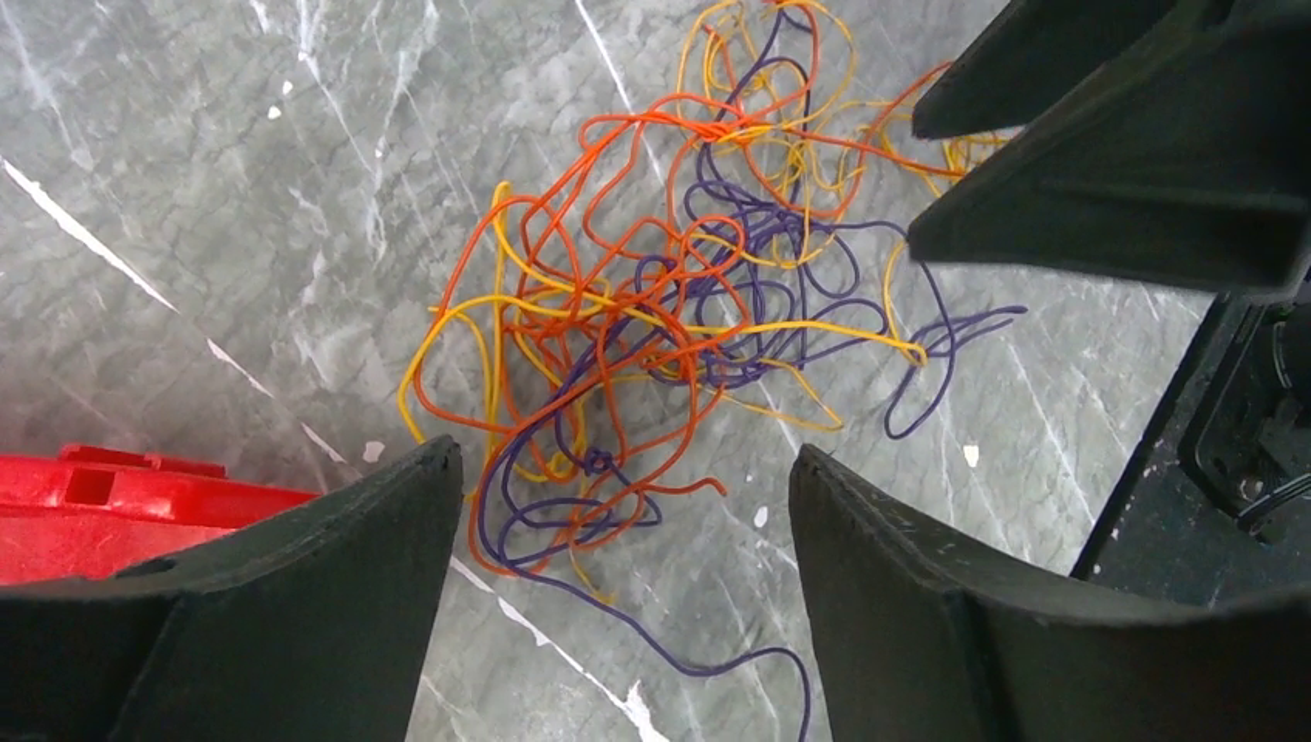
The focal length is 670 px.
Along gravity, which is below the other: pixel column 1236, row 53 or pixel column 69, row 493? pixel column 69, row 493
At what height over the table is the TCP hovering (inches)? ~3.7 inches
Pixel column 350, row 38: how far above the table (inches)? ~0.0 inches
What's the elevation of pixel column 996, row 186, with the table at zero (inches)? ~4.8 inches
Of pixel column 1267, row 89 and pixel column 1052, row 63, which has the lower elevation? pixel column 1052, row 63
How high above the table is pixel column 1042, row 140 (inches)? ~5.3 inches
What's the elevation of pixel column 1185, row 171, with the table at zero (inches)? ~5.9 inches
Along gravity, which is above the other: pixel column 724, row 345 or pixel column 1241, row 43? pixel column 1241, row 43
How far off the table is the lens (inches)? ~9.4 inches
